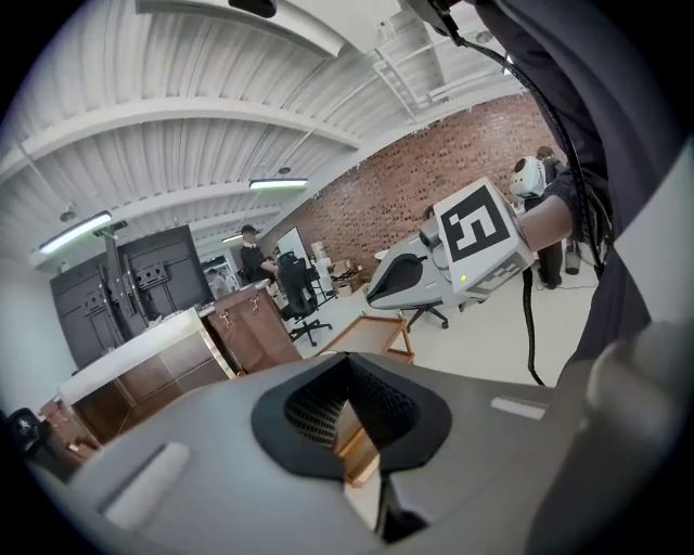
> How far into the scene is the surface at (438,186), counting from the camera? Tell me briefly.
8.1 feet.
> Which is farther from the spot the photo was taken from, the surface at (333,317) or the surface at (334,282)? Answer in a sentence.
The surface at (334,282) is further.
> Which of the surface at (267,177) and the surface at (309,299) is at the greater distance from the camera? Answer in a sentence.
The surface at (267,177) is deeper.
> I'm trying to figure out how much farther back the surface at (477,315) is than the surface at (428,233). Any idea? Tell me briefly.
About 4.1 feet.
